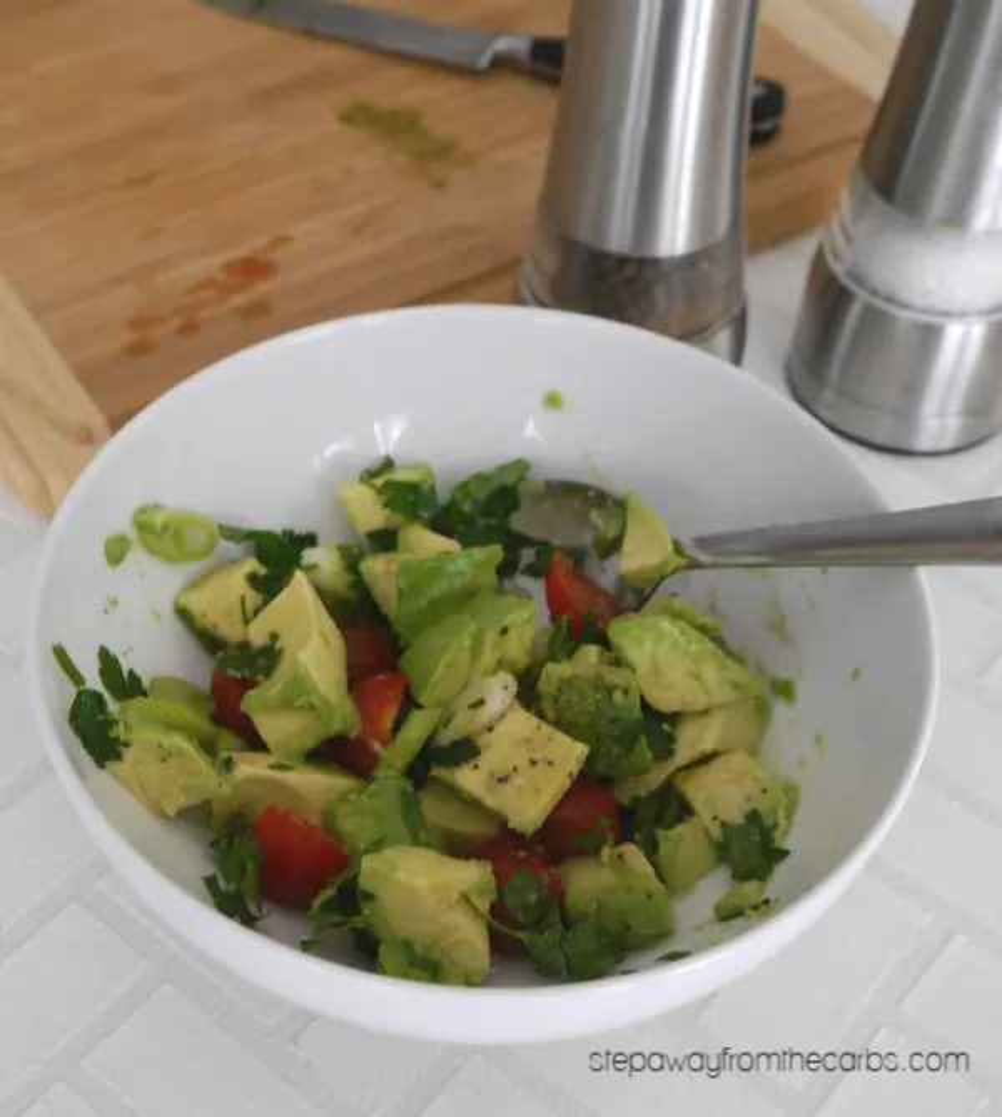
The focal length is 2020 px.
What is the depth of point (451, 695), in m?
0.398
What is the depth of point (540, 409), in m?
0.446
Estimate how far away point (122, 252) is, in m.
0.521
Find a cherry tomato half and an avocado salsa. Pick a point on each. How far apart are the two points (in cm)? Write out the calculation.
Cherry tomato half: pixel (506, 870), depth ≈ 37.4 cm
Avocado salsa: pixel (450, 733), depth ≈ 39.4 cm
Offset across the image ≈ 2.6 cm
Depth offset = 39.4 - 37.4 = 2.0 cm
Total distance = √(offset across the image² + depth offset²) = √(2.6² + 2.0²) = 3.3 cm
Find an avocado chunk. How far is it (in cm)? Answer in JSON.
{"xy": [301, 675], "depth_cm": 38.2}
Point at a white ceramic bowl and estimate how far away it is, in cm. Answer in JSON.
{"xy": [463, 428], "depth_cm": 44.6}
